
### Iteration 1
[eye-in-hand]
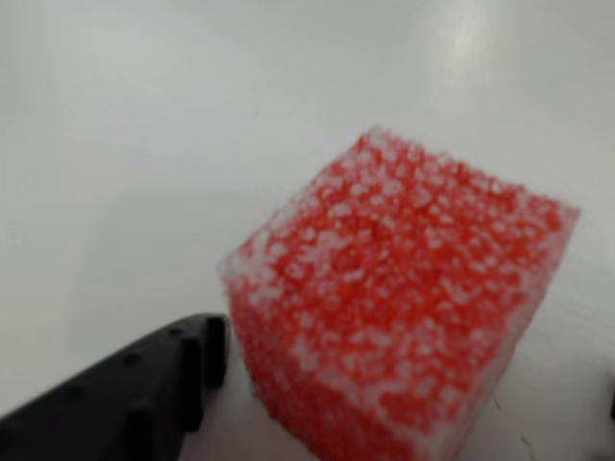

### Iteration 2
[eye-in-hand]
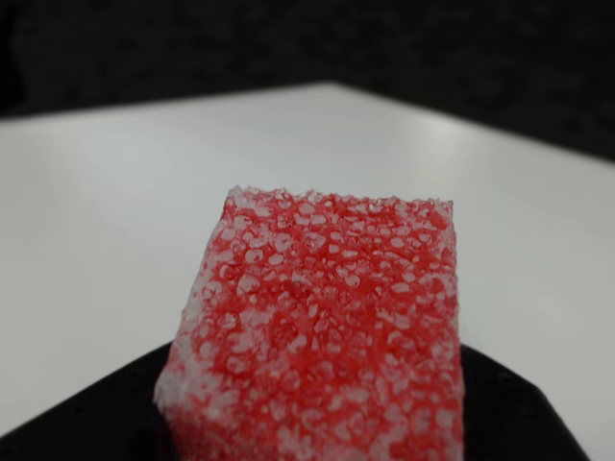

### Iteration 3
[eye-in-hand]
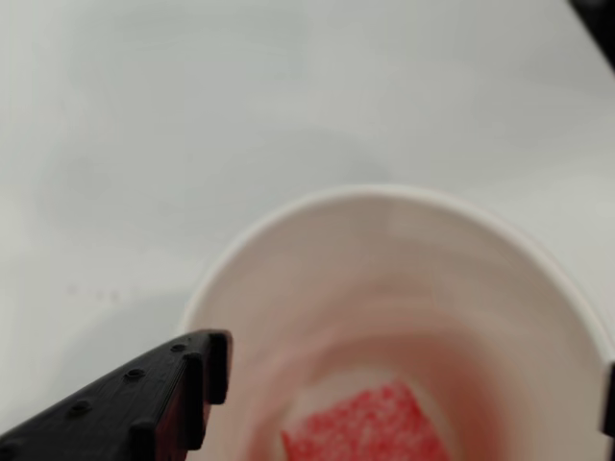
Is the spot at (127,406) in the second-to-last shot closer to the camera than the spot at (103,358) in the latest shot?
yes

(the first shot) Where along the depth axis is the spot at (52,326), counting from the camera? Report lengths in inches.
5.0 in

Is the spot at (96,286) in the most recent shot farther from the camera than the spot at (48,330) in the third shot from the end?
yes

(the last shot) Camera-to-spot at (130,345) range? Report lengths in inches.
7.8 in

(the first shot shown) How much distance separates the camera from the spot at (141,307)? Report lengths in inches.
5.0 in

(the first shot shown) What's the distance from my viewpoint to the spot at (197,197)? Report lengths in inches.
5.4 in

